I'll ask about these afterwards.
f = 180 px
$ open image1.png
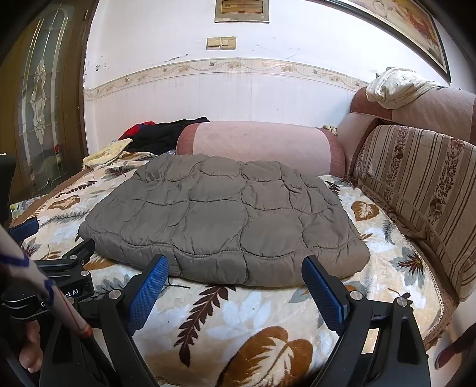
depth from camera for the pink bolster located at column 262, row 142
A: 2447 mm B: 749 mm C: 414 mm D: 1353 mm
B
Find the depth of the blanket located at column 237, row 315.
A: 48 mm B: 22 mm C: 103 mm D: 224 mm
D
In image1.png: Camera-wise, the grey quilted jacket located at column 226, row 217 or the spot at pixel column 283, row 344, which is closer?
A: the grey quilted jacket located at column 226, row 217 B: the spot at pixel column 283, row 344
B
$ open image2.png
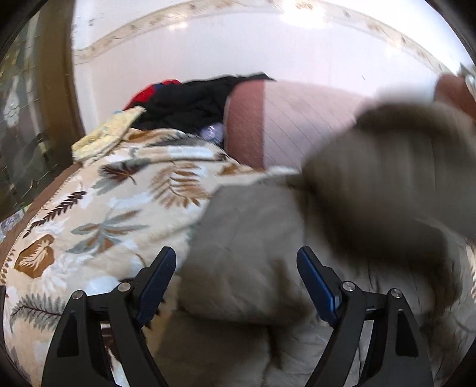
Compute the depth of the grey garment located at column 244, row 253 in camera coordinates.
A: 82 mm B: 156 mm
B
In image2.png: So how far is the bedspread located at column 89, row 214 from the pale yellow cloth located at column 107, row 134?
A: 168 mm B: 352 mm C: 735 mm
B
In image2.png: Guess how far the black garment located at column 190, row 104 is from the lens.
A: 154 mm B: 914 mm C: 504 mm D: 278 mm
C
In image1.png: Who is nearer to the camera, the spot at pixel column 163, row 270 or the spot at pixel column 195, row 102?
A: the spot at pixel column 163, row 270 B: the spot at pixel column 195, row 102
A
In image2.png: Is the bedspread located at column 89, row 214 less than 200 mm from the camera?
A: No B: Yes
A
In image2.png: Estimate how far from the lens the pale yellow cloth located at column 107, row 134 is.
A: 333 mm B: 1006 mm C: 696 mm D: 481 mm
D
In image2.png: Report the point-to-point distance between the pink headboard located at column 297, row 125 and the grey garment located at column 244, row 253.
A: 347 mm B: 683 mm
A
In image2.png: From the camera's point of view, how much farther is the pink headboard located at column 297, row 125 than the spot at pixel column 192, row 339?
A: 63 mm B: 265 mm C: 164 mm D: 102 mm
B
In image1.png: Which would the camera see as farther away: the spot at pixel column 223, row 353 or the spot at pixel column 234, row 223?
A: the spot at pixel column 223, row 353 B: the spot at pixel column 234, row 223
B
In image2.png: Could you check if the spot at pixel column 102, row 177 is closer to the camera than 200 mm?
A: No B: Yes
A
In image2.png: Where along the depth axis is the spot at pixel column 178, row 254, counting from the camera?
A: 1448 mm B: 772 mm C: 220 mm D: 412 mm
C
